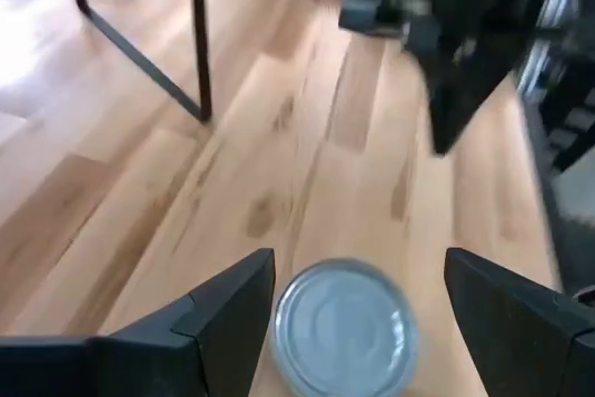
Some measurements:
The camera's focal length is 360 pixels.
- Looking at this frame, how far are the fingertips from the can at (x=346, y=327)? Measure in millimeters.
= 111
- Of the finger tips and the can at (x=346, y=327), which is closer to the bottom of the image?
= the can at (x=346, y=327)
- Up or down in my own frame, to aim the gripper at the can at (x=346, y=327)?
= down
